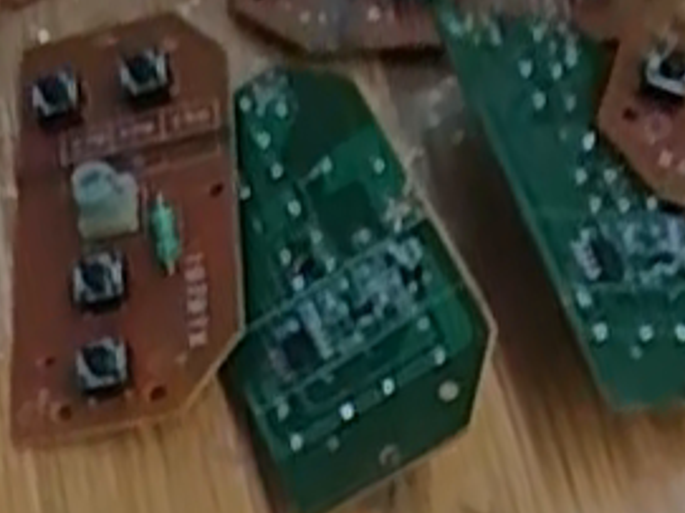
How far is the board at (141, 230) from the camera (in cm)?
20.3
